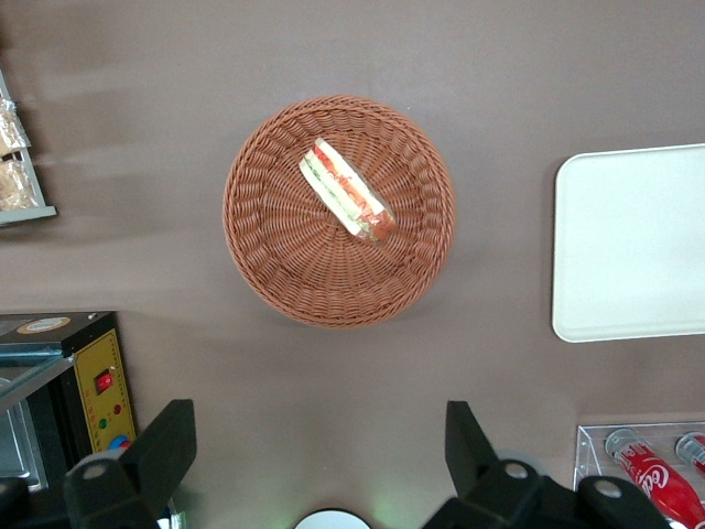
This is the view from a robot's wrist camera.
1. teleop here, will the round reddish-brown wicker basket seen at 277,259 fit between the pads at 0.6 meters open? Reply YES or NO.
YES
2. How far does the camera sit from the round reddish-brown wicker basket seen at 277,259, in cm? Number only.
60
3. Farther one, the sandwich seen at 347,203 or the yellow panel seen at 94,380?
yellow panel
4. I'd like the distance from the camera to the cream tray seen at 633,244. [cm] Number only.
59
